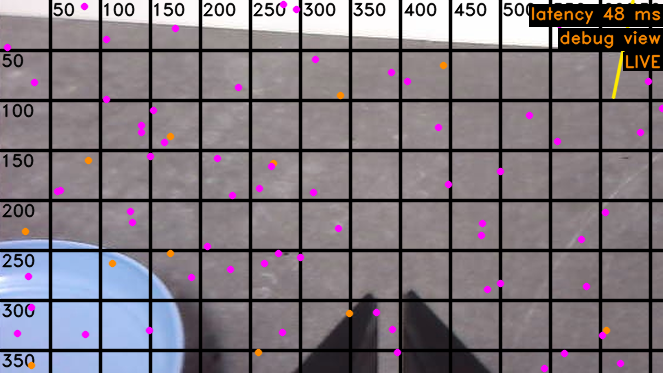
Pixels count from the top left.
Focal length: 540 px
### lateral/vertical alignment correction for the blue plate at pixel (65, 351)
157 millimetres to the left and 101 millimetres down in the end effector's frame.

